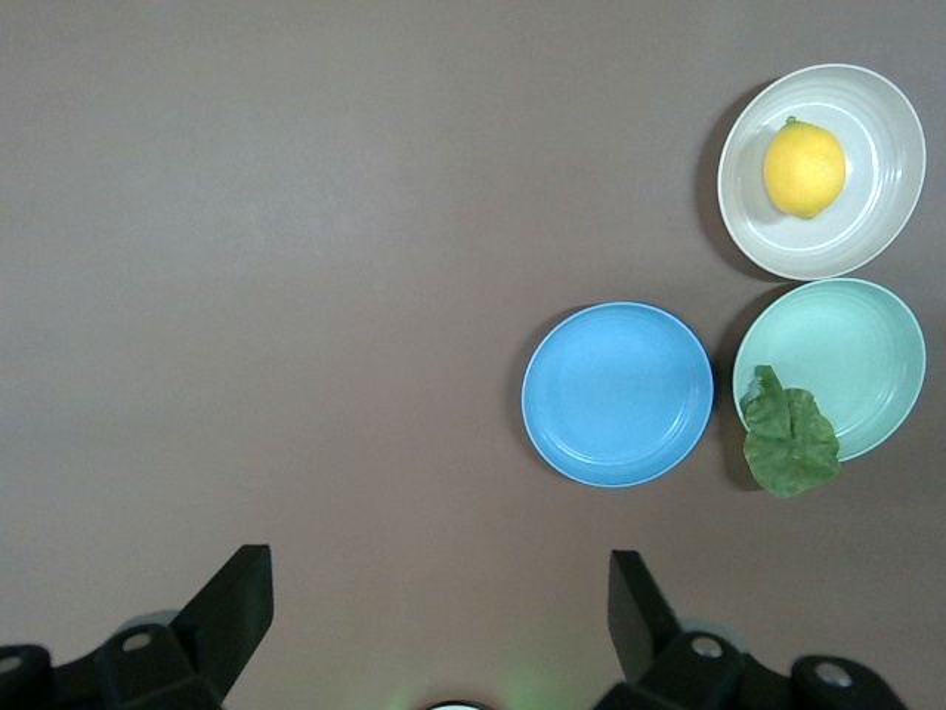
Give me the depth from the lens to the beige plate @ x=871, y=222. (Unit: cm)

56.2 cm.

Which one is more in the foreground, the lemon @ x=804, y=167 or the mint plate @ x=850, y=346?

The lemon.

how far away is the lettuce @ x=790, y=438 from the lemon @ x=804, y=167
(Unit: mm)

268 mm.

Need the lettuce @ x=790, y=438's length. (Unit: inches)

5.5 in.

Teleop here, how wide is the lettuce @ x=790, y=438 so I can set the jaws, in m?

0.090 m.

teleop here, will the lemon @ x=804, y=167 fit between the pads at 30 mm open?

No.

